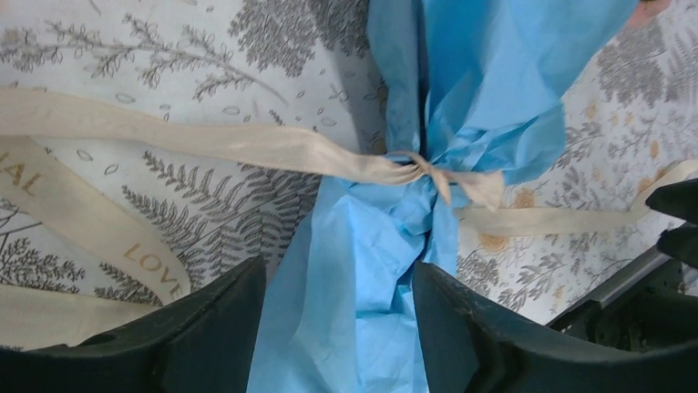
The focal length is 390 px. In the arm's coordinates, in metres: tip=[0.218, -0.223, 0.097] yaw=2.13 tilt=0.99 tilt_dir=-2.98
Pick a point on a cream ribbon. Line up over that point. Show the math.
Cream ribbon: at (37, 318)
Spot straight below the gripper: (263, 255)
Offset right in the picture ≈ -0.104 m
Offset up in the picture ≈ -0.025 m
Picture right, in the arm's axes = (cos(yaw), sin(yaw)) = (cos(2.13), sin(2.13)) = (-0.531, 0.848)
Picture up, in the arm's axes = (-sin(yaw), cos(yaw)) = (-0.848, -0.531)
Move = offset right · picture right + offset up · picture up = -0.104 · (-0.531, 0.848) + (-0.025) · (-0.848, -0.531) = (0.076, -0.075) m
New position = tip + move = (0.218, -0.223) + (0.076, -0.075) = (0.294, -0.298) m
Distance to move = √(0.076² + (-0.075)²) = 0.107 m
Lined up already (within 0.02 m)? 0.107 ≥ 0.02, so no
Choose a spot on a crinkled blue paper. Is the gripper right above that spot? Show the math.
Crinkled blue paper: at (480, 58)
Spot straight below the gripper: (263, 255)
Offset right in the picture ≈ 0.080 m
Offset up in the picture ≈ 0.100 m
Picture right, in the arm's axes = (cos(yaw), sin(yaw)) = (cos(2.13), sin(2.13)) = (-0.531, 0.848)
Picture up, in the arm's axes = (-sin(yaw), cos(yaw)) = (-0.848, -0.531)
Move = offset right · picture right + offset up · picture up = 0.080 · (-0.531, 0.848) + 0.100 · (-0.848, -0.531) = (-0.127, 0.015) m
New position = tip + move = (0.218, -0.223) + (-0.127, 0.015) = (0.091, -0.208) m
Distance to move = √((-0.127)² + 0.015²) = 0.128 m
Lined up (within 0.02 m)? 0.128 ≥ 0.02, so no
